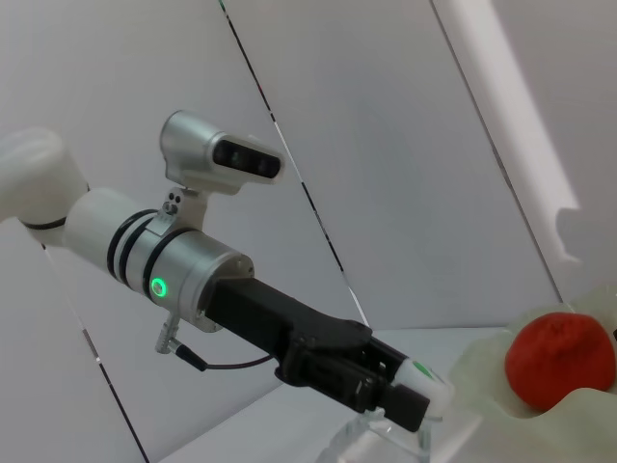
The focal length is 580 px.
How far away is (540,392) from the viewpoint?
47.2 centimetres

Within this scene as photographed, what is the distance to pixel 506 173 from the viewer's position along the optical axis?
65.9 cm

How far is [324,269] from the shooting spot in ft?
3.331

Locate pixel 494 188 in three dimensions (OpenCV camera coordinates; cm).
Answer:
(20.8, -5.2, 68.2)

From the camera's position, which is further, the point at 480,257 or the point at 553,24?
the point at 480,257

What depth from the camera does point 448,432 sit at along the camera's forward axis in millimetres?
516

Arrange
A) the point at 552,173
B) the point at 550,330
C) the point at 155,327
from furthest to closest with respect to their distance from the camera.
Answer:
the point at 155,327 > the point at 552,173 > the point at 550,330

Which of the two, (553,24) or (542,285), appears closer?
(553,24)

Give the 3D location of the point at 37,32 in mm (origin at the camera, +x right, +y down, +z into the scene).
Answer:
(-410, -296, 870)

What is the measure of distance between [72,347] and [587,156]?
71.2 cm

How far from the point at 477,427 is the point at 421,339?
367 mm

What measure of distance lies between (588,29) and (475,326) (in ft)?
1.339

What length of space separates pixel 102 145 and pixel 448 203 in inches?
20.56

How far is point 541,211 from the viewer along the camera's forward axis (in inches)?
25.09

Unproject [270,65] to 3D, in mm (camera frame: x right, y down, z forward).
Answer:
(-74, -278, 972)

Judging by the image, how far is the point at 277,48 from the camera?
94.1 centimetres

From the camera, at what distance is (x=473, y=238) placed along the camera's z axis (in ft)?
2.421

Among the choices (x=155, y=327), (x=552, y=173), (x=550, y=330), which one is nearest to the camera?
(x=550, y=330)

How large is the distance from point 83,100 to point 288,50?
0.321m

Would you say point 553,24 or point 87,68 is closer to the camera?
point 553,24

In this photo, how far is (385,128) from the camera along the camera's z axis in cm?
80.0

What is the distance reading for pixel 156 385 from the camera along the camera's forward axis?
0.881 metres

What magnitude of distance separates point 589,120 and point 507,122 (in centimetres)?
9.4
